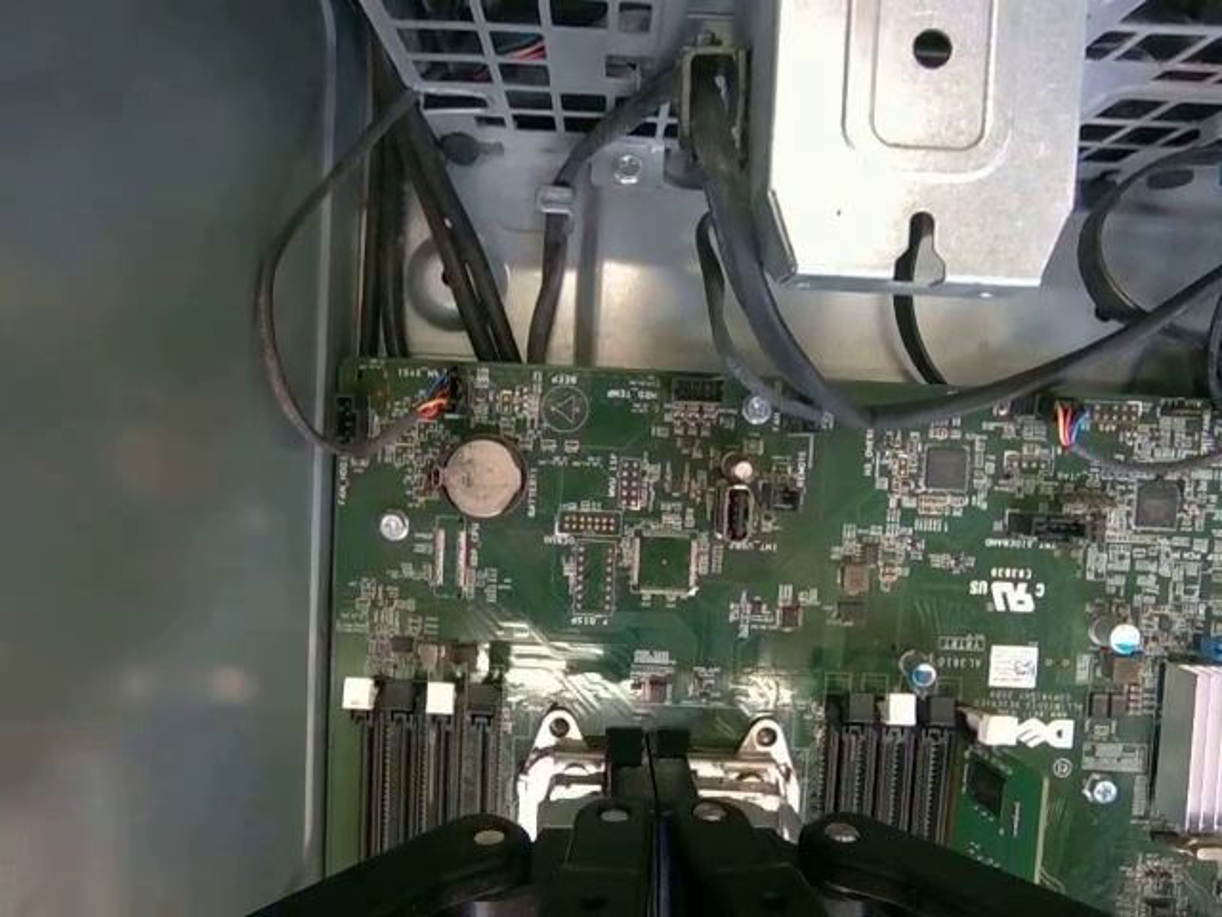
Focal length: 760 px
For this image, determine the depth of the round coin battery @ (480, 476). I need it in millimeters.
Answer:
Approximately 195 mm.
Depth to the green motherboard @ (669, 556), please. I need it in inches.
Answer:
Depth: 8.0 in.
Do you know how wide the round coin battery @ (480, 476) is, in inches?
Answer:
roughly 0.9 in
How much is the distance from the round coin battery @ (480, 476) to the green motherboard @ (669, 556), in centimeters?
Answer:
Just about 5.4 cm.
